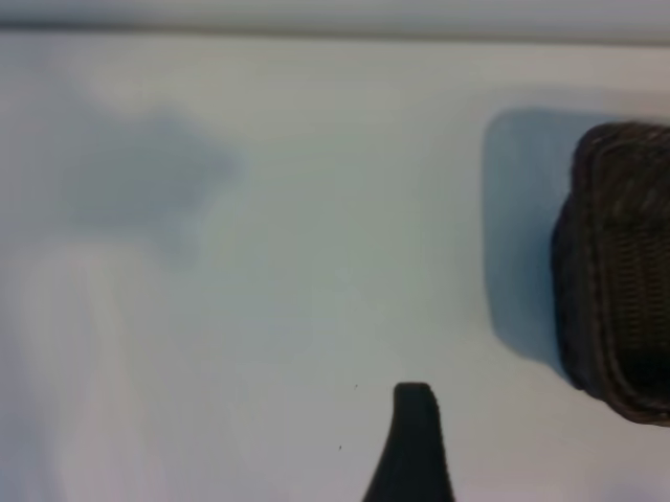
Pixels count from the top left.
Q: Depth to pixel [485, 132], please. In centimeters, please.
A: about 45.4 cm
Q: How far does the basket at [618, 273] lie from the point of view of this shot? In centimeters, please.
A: about 45.4 cm
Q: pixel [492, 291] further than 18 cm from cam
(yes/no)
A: yes
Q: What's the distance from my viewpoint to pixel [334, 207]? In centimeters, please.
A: about 41.8 cm
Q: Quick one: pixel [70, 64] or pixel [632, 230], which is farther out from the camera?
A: pixel [632, 230]
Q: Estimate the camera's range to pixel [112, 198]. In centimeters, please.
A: about 38.6 cm
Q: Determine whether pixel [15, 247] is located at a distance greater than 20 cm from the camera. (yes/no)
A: yes
